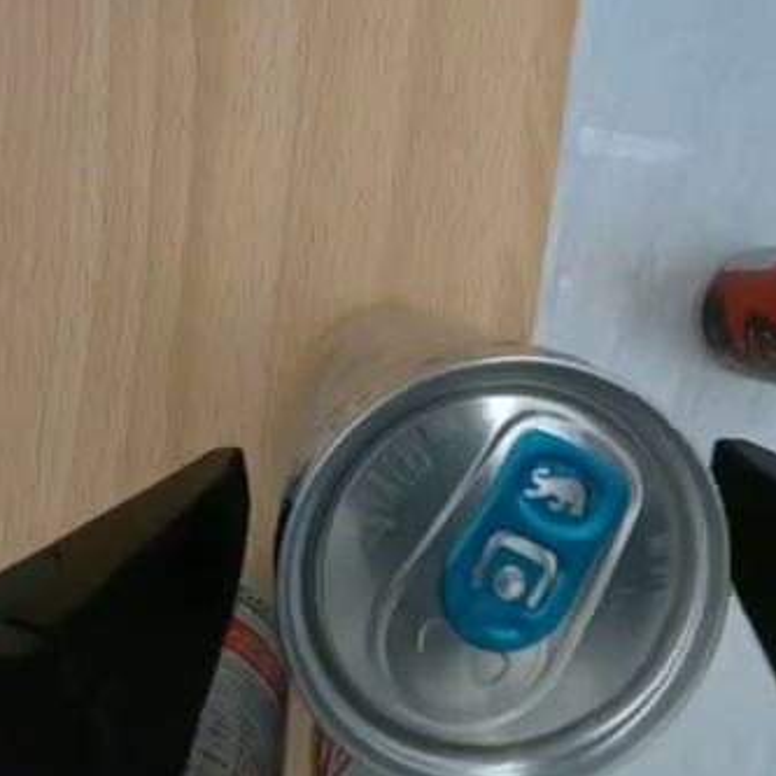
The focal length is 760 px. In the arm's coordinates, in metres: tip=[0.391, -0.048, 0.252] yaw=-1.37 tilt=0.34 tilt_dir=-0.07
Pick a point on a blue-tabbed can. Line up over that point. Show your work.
Blue-tabbed can: pixel (492, 555)
Going straight down, the gripper lands at: (478, 491)
Gap right in the image ~ -0.003 m
Gap up in the image ~ -0.001 m
Image right, in the arm's axes = (cos(yaw), sin(yaw)) = (cos(-1.37), sin(-1.37)) = (0.199, -0.980)
Image up, in the arm's axes = (-sin(yaw), cos(yaw)) = (0.980, 0.199)
Move = gap right * image right + gap up * image up = -0.003 * (0.199, -0.980) + (-0.001) * (0.980, 0.199) = (-0.002, 0.003) m
Goal = tip + move = (0.391, -0.048) + (-0.002, 0.003) = (0.389, -0.045) m
Length of the move = sqrt((-0.002)**2 + 0.003**2) = 0.004 m
Already lined up (within 0.02 m)? 0.004 < 0.02, so yes
